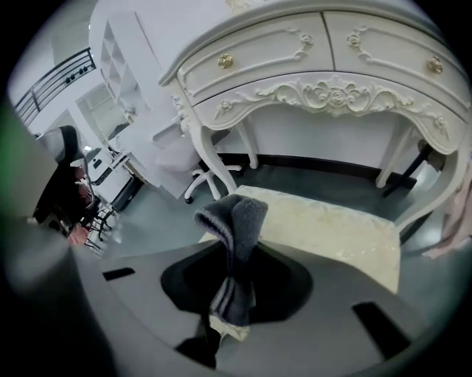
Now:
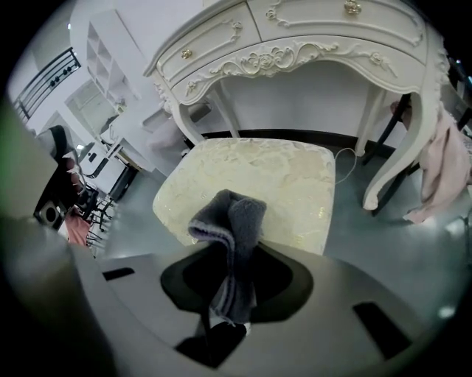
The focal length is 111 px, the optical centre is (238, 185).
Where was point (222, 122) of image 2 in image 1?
[240, 144]
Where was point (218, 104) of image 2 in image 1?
[239, 127]
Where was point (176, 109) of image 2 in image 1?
[197, 131]
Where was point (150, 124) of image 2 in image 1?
[160, 139]
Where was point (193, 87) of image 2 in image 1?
[228, 110]
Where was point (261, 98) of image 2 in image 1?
[286, 124]
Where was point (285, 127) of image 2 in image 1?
[307, 156]
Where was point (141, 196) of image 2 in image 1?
[144, 212]
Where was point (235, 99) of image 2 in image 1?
[257, 122]
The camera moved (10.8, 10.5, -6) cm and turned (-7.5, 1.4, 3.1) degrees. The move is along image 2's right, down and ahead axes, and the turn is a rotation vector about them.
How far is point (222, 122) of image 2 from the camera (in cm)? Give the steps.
Match in image 1: (240, 144)
Lens distortion: too large to triangulate
Depth by eye ≈ 90.3 cm
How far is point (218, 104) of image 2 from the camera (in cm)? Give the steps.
Match in image 1: (239, 127)
Lens distortion: too large to triangulate
Depth by eye ≈ 67.7 cm
